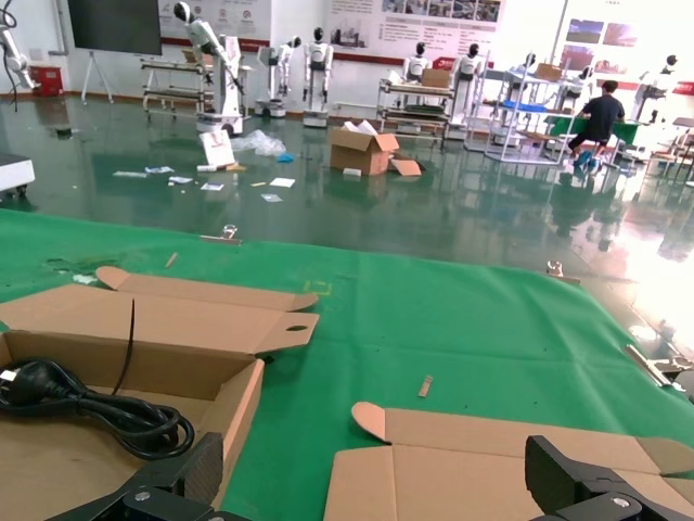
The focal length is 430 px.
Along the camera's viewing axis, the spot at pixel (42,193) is 291.0 centimetres out.
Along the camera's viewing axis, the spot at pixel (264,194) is 334.7 centimetres out.
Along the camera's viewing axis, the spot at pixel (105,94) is 598.8 centimetres out.
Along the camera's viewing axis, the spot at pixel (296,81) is 616.2 centimetres out.
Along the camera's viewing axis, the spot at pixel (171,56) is 588.5 centimetres out.
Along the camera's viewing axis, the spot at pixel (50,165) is 344.2 centimetres out.
